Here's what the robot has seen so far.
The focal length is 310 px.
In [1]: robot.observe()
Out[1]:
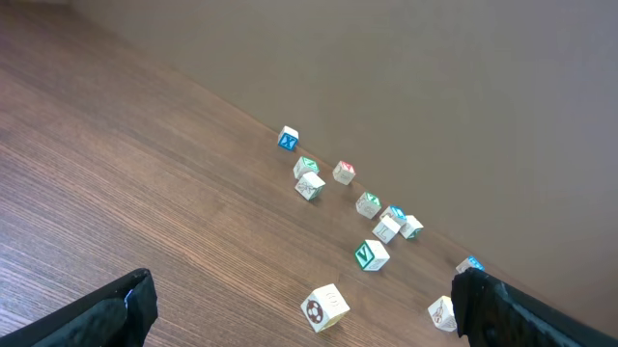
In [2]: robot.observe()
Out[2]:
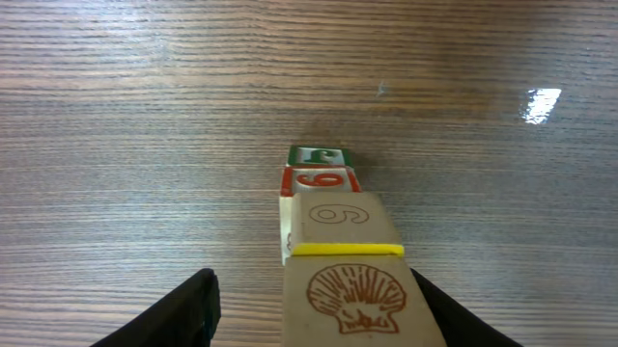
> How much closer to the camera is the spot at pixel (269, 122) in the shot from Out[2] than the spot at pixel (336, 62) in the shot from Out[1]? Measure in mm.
390
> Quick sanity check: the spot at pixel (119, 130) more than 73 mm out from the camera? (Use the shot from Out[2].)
Yes.
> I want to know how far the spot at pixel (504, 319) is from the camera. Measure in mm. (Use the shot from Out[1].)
74
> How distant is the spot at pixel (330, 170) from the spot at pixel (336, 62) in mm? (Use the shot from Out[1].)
200
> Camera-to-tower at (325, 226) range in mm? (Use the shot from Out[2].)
88
